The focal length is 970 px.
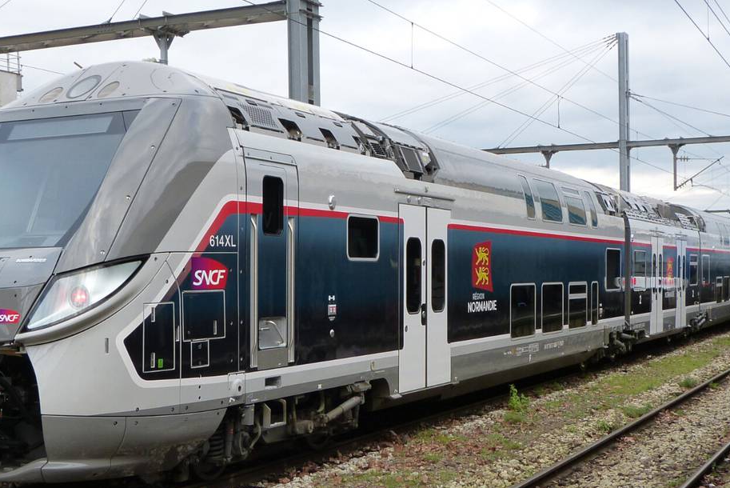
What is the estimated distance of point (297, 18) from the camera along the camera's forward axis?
13.8 m

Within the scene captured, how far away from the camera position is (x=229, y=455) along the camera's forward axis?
8.53 m

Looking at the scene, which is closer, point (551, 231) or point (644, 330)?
point (551, 231)

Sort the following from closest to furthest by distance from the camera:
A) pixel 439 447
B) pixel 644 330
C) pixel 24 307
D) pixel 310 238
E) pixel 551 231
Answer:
pixel 24 307, pixel 310 238, pixel 439 447, pixel 551 231, pixel 644 330

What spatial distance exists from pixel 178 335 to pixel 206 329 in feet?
1.06

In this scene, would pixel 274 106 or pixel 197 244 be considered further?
pixel 274 106

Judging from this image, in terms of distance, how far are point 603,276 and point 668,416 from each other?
474cm

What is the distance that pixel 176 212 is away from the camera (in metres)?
7.57

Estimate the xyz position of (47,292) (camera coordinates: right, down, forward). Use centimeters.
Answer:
(-235, 36, 716)

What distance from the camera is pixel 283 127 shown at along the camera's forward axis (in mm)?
9195

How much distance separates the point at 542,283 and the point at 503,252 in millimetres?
1683

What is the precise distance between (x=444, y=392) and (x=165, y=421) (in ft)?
18.1

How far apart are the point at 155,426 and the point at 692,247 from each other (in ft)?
66.7

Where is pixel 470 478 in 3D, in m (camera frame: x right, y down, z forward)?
(1.03, 2.29, 9.36)

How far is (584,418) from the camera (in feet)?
43.3

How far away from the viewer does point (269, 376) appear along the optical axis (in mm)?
8576

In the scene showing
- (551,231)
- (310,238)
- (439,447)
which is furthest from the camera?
(551,231)

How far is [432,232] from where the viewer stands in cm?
1153

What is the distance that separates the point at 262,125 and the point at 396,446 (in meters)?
4.15

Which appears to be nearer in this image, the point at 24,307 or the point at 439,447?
the point at 24,307

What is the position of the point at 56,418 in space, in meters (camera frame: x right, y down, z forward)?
(-2.25, 1.27, 7.04)

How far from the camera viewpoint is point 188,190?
25.2 feet

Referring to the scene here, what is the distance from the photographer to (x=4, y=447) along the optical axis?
774 centimetres
